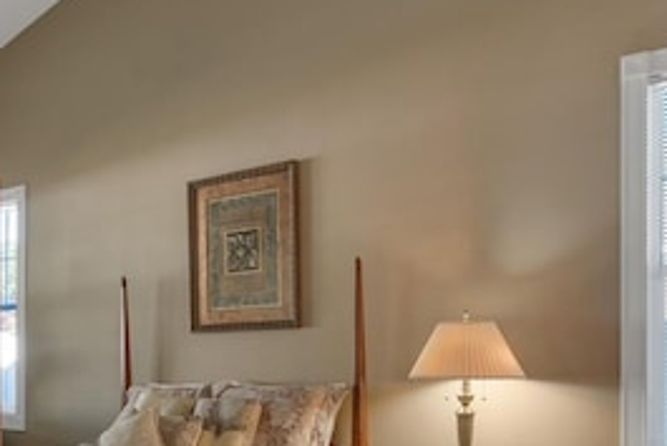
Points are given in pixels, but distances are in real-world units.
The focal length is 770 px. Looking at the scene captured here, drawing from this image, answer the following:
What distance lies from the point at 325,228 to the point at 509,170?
99 cm

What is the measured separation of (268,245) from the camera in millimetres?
4304

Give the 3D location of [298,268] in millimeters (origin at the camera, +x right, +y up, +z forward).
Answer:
(-206, -257, 4207)

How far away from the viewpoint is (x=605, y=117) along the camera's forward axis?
3516 mm

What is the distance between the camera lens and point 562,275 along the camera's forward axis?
349cm

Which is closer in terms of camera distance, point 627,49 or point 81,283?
point 627,49

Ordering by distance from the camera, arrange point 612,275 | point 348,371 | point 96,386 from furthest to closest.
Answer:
point 96,386 → point 348,371 → point 612,275

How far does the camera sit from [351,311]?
4.05 meters

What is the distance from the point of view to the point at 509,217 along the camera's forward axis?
366 cm

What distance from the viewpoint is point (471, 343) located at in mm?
3244

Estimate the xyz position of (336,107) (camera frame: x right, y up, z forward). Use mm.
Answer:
(-12, 591, 4244)

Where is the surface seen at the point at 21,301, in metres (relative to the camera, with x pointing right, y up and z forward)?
(-2.28, -0.56, 5.31)

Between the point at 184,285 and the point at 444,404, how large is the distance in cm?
177

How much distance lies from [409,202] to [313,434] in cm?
124

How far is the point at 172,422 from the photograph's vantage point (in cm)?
351

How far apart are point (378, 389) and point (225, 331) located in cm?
102

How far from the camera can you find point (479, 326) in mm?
3304

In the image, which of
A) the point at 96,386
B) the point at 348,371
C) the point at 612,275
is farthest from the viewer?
the point at 96,386

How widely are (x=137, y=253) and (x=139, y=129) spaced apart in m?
0.79

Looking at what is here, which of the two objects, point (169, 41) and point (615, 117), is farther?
point (169, 41)

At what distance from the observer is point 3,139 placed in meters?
5.61

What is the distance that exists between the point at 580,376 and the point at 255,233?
73.9 inches

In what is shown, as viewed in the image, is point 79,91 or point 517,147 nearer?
point 517,147
